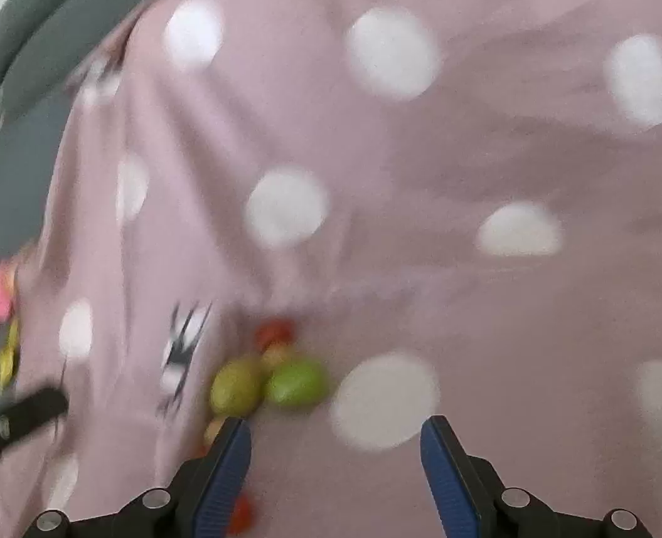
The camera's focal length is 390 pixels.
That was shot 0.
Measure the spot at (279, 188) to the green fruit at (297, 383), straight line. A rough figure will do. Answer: Approximately 17 cm
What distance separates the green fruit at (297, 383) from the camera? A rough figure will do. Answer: Approximately 24 cm
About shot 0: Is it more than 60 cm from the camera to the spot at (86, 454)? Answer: No
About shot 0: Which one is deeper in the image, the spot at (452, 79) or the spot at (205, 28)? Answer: The spot at (205, 28)
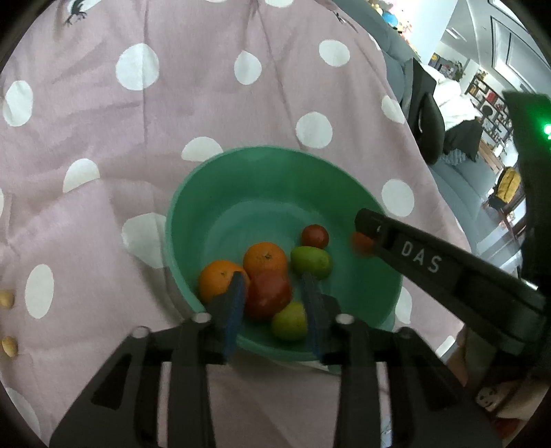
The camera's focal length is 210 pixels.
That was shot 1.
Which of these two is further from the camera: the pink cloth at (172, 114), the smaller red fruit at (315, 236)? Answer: The pink cloth
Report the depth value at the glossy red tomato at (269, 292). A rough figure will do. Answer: Approximately 17 cm
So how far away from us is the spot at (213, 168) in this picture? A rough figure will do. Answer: Approximately 19 cm
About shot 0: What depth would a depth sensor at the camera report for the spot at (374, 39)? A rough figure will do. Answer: Approximately 26 cm
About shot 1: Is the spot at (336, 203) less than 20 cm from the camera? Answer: No
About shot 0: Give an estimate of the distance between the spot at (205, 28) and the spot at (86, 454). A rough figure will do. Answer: Approximately 40 cm
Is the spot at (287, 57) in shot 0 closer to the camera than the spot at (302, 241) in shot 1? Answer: No
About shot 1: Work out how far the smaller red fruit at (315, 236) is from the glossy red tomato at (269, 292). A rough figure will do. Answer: Approximately 9 cm
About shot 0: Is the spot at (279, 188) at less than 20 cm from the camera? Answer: No
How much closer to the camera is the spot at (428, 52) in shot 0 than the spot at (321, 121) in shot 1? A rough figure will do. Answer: 9 cm
